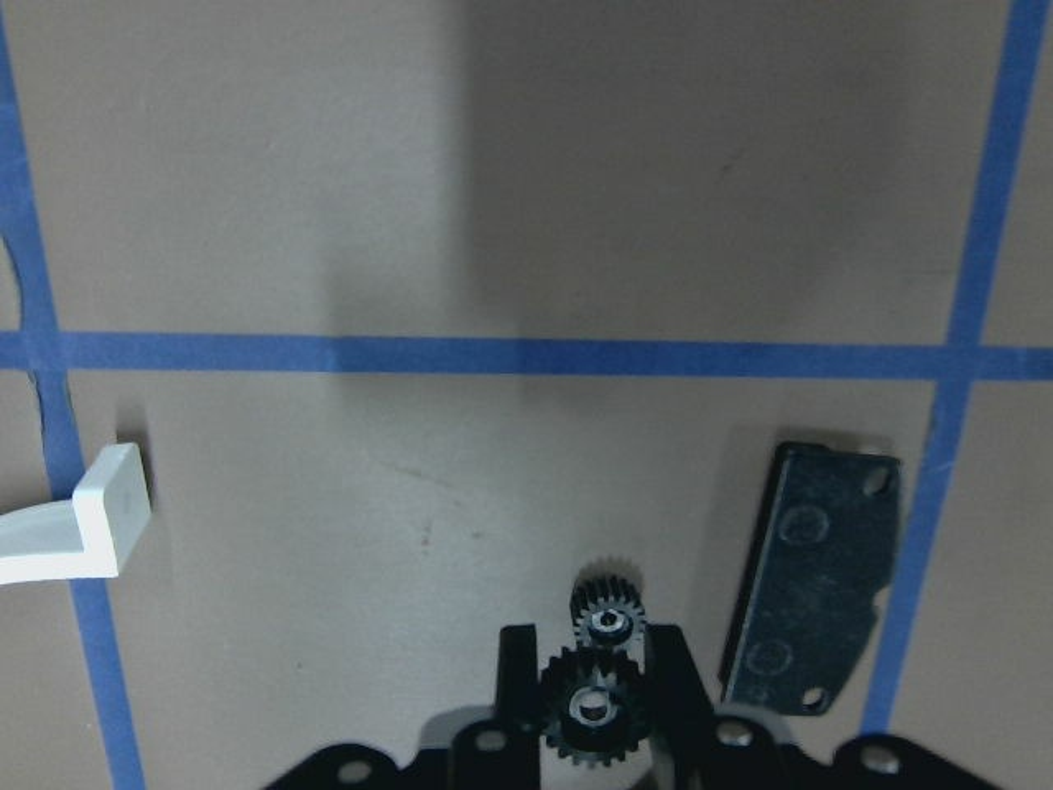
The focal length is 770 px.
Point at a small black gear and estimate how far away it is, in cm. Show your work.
Position in the image: (609, 616)
Edges: (571, 613), (644, 613)
Size in the image = 644 − 571 = 73 px
Physical size ≈ 2.1 cm
Distance = focal length × physical size / size in the image = 770 × 2.1 / 73 = 22.2 cm
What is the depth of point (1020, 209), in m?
0.201
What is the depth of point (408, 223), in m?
0.190
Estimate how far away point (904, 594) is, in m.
0.245
